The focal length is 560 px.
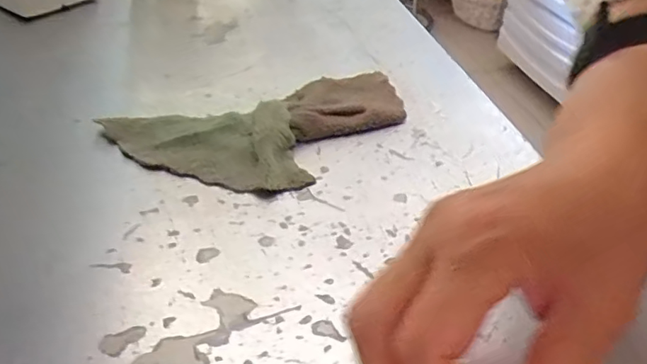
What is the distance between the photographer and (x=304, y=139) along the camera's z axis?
1.329 ft

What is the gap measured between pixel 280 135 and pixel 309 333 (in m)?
0.156

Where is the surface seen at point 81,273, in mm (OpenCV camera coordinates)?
(-129, 49, 299)

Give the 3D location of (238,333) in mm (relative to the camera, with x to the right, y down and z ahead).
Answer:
(-42, 74, 272)

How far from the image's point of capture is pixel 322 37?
0.545 m

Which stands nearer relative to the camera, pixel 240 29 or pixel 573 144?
pixel 573 144

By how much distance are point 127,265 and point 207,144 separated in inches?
4.45

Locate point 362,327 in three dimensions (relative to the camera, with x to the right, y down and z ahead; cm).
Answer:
(1.3, 5.0, 19.3)

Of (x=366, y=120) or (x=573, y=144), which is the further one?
(x=366, y=120)

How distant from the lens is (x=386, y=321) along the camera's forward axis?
0.613 ft

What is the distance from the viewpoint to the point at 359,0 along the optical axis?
25.98 inches

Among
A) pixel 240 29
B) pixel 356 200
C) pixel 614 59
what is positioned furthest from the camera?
pixel 240 29

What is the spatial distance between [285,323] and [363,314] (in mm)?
89

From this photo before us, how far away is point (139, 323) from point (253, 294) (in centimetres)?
5.8

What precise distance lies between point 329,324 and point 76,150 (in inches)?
9.44

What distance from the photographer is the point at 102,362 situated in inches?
10.14

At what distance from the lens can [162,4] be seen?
2.005 feet

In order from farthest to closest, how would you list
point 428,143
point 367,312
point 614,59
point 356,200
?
point 428,143, point 356,200, point 614,59, point 367,312

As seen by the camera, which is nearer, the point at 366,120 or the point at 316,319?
the point at 316,319

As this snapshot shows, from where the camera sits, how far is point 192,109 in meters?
0.453

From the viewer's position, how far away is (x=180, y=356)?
0.858ft

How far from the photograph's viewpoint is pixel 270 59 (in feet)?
1.689

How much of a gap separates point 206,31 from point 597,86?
411mm
